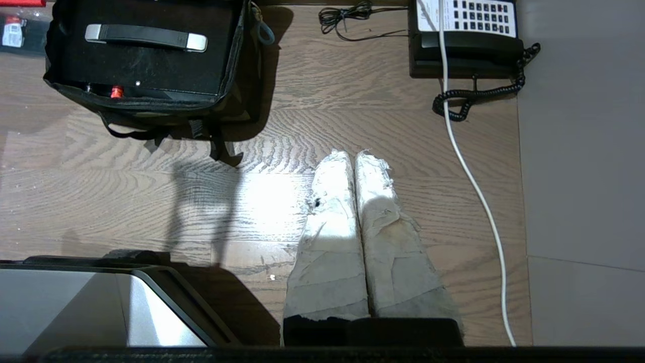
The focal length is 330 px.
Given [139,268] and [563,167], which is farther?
[563,167]

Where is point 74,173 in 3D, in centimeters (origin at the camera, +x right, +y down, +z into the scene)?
(-50.3, -2.0, 64.2)

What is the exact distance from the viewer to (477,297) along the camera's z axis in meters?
0.620

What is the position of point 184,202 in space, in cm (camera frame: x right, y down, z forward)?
(-27.8, 3.9, 63.7)

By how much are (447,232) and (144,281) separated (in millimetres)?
516

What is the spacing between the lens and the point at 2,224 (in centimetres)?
63.2

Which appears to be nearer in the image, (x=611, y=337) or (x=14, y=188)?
(x=611, y=337)

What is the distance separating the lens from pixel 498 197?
0.635m

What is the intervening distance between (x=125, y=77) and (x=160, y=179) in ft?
0.679

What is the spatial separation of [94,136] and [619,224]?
897 mm

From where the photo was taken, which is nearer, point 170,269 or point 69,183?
point 170,269

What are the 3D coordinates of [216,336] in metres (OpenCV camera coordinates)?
(-0.134, 0.190, 0.399)

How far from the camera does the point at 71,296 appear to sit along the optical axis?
37.0 centimetres

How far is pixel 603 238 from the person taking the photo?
1.464ft

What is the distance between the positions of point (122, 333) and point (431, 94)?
64.3 centimetres

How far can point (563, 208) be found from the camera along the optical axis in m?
0.524

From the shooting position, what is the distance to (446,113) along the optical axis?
641 mm

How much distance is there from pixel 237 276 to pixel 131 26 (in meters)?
0.459

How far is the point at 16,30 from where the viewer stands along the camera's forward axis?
2.186 ft

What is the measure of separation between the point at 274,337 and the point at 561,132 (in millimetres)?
617

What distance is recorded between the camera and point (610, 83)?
433mm
